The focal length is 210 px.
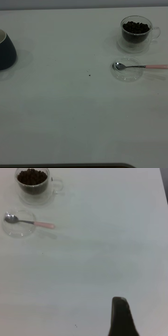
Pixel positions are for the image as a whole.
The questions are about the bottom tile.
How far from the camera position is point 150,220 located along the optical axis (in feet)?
1.942

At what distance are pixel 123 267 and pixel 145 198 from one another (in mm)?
241

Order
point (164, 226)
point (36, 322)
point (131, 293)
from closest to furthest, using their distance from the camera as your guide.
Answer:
point (36, 322) → point (131, 293) → point (164, 226)

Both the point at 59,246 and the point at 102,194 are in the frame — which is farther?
the point at 102,194

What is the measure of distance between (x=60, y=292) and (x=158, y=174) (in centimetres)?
48.7

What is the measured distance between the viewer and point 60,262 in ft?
1.679

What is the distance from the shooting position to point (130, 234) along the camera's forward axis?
1.851 ft

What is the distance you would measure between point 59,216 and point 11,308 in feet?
0.865

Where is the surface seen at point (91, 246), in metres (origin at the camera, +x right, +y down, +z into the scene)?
(0.019, -0.013, 0.538)

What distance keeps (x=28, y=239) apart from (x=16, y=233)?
3.6cm

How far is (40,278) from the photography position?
488 mm

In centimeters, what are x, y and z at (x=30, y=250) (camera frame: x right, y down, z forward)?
(-13.2, -0.3, 52.0)

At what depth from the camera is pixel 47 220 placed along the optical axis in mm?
568

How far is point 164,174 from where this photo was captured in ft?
2.674

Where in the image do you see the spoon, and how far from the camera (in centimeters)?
(30,223), 55.9 centimeters

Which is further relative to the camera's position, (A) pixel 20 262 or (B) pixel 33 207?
(B) pixel 33 207

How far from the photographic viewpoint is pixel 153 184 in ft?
2.171

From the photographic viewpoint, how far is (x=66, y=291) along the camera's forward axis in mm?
476
